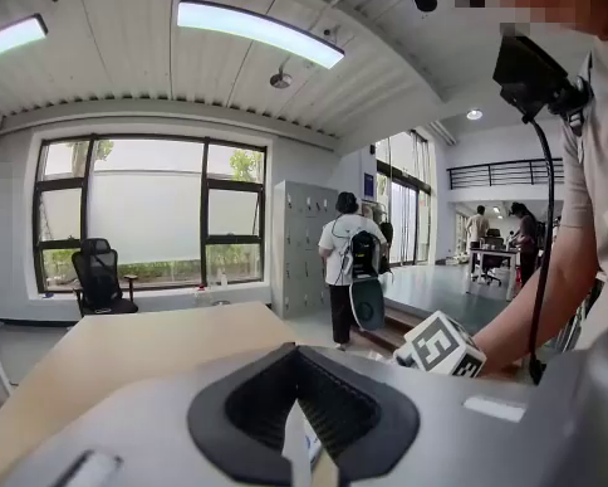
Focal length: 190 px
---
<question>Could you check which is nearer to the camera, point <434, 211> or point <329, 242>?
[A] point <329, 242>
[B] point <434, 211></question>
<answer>[A]</answer>
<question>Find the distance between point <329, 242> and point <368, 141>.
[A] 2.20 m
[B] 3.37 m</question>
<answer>[A]</answer>
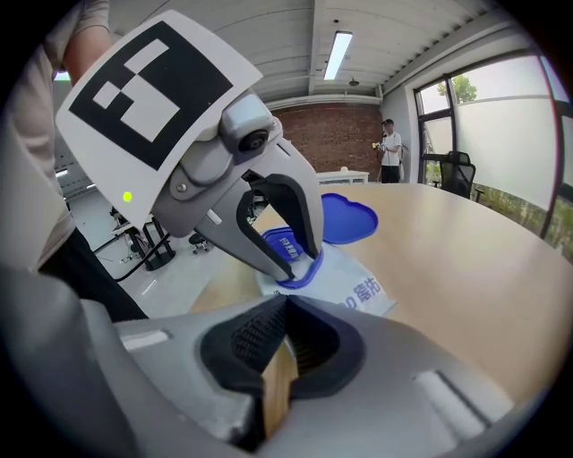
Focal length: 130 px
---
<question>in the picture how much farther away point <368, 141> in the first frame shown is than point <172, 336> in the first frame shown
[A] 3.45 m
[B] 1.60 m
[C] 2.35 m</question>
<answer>[C]</answer>
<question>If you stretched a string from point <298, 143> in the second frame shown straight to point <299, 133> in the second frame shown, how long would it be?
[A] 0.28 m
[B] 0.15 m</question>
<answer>[A]</answer>
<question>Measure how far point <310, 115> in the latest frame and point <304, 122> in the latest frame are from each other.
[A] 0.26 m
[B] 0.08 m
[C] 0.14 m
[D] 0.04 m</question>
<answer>[A]</answer>
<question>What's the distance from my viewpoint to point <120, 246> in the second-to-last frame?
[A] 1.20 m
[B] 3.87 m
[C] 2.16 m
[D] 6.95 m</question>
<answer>[C]</answer>
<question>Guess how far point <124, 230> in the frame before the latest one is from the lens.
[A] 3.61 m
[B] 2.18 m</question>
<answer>[B]</answer>
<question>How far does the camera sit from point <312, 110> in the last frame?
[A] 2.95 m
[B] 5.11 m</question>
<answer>[A]</answer>
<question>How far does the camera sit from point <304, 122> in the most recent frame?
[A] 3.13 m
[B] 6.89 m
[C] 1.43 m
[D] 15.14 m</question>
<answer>[A]</answer>
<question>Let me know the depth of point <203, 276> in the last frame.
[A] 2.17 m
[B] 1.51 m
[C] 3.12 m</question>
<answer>[B]</answer>
